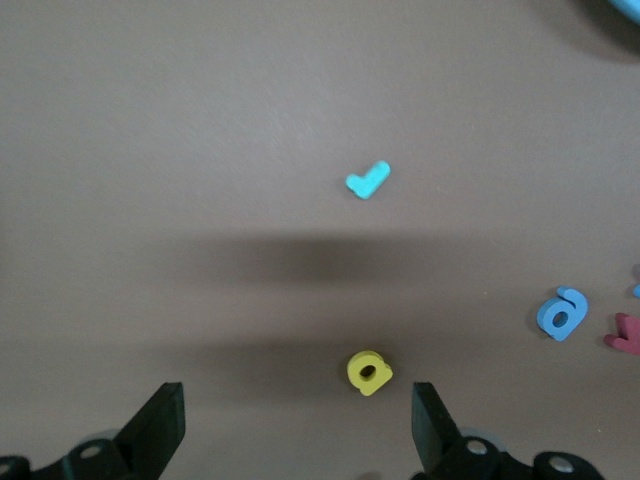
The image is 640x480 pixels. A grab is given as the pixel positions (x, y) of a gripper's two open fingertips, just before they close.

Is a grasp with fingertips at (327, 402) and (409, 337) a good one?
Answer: Yes

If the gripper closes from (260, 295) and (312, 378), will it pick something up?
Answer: No

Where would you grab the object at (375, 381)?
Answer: [[340, 391], [394, 346]]

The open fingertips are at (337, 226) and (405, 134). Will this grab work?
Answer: Yes

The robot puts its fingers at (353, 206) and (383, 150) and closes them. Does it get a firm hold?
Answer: Yes

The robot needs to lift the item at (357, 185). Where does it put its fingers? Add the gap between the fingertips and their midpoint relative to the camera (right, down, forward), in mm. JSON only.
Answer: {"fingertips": [[350, 207], [389, 151]], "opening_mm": 41, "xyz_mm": [28, -39, 236]}

